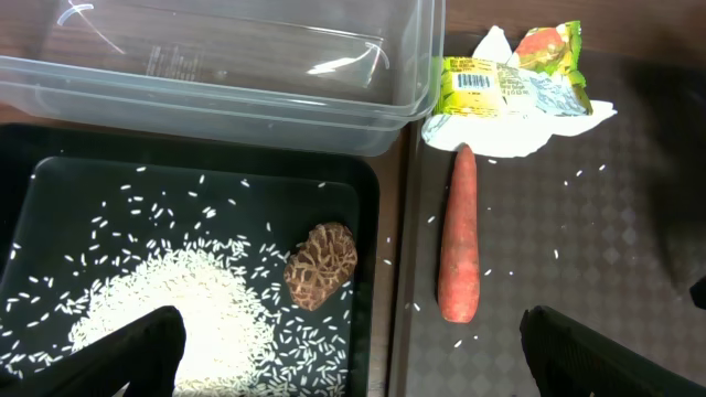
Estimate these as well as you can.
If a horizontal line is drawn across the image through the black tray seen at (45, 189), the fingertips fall below it.
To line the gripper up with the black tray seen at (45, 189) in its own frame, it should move 23.2 cm to the left and 3.8 cm down.
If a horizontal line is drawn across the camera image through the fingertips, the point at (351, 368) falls below it.
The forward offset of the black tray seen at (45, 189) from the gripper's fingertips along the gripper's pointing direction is 17.1 cm.
